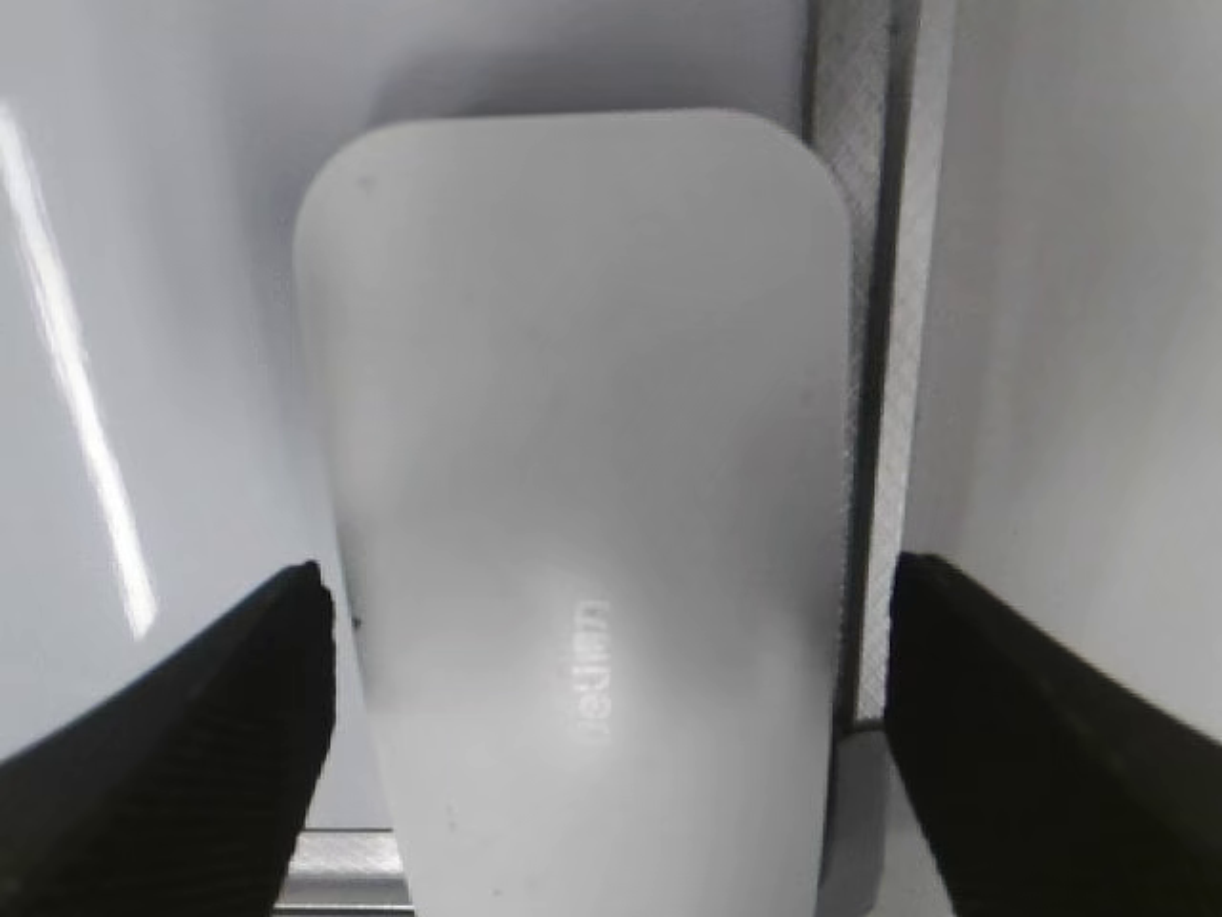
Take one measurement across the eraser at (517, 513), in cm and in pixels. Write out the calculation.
Actual span ≈ 6.4 cm
Edge pixels: (337, 513), (844, 513)
Apparent span = 844 - 337 = 507 px
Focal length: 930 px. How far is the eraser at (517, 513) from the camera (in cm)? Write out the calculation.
Depth = focal length * actual span / apparent span = 930 * 6.4 / 507 = 11.7 cm
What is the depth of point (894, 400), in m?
0.137
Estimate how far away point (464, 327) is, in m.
0.109
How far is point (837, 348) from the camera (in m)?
0.111
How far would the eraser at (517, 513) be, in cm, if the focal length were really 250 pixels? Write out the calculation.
Depth = focal length * actual span / apparent span = 250 * 6.4 / 507 = 3.2 cm
